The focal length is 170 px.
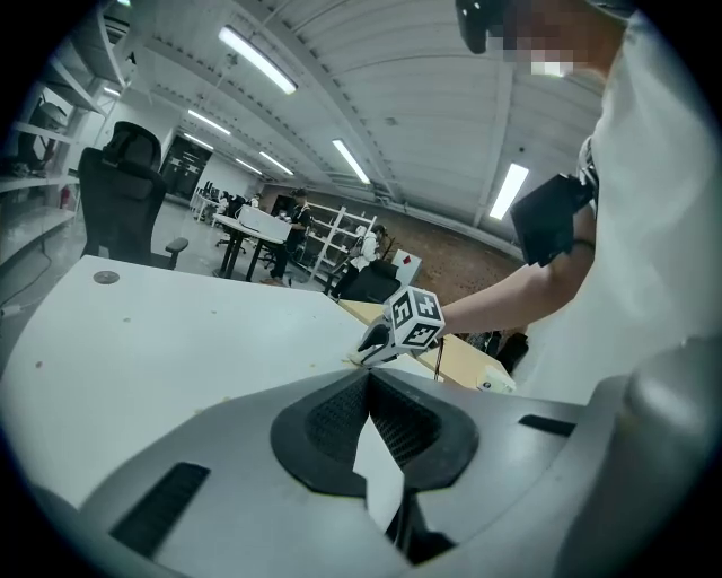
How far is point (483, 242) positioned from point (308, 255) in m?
4.018

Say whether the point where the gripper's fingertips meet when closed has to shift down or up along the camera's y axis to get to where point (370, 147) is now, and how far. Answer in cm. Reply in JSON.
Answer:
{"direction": "up", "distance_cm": 239.0}

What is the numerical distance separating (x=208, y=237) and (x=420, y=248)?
4.815 meters

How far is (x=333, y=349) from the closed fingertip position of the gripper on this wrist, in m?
0.304

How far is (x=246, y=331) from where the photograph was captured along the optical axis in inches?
11.24

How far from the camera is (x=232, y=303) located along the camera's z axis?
0.339 m

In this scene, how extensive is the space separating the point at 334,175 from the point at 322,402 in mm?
5003

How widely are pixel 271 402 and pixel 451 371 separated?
685 mm

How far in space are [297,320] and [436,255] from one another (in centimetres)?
373.9

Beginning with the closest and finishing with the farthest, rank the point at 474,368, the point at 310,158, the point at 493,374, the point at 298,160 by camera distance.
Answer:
the point at 493,374 → the point at 474,368 → the point at 310,158 → the point at 298,160

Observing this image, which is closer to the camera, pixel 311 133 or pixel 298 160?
pixel 311 133

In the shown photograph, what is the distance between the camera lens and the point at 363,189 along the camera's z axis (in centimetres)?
387.4

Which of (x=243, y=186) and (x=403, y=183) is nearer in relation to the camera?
(x=403, y=183)

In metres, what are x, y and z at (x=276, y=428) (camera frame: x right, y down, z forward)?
(-0.031, 0.051, 0.047)

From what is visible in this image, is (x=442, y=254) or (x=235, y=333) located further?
(x=442, y=254)

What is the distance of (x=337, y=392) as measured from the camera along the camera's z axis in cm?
7.6

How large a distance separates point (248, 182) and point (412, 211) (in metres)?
5.425

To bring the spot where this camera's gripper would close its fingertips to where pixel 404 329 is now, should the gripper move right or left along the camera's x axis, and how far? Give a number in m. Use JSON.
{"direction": "right", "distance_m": 0.055}

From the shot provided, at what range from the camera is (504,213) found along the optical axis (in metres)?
1.948

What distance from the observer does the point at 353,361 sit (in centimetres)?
36.9

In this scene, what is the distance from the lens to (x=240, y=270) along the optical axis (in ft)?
7.768

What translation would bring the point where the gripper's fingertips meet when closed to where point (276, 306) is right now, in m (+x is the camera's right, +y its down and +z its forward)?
(-0.249, 0.001, 0.330)

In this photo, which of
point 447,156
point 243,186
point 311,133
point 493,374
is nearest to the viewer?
point 493,374

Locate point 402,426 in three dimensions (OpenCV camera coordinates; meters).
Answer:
(0.020, 0.073, 0.074)

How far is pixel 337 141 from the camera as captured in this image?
2154 millimetres

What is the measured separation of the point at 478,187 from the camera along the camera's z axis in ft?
7.295

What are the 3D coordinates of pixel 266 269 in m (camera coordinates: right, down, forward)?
(-1.936, -0.349, 3.113)
